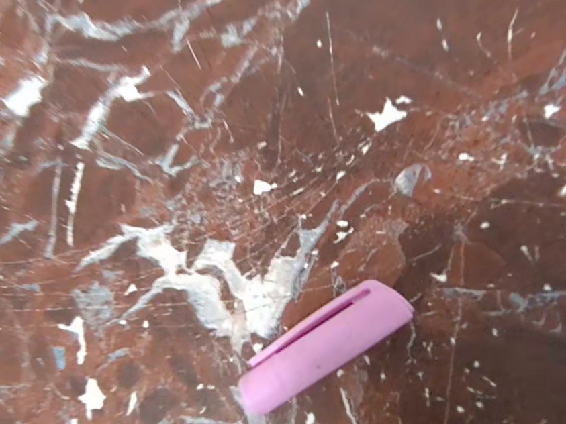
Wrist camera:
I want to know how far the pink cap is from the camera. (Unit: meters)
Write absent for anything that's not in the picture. Roughly 0.140 metres from the viewpoint.
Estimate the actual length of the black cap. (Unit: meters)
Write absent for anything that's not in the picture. absent
